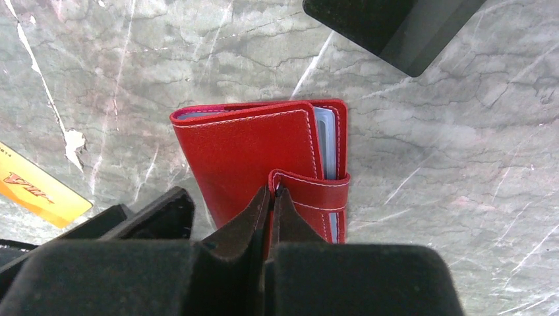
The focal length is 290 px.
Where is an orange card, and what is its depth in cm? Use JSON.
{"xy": [29, 187], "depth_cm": 19.8}
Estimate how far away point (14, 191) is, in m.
0.203
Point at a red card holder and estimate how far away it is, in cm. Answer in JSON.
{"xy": [249, 145], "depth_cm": 13.7}
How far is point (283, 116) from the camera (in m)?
0.130
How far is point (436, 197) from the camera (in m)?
0.158
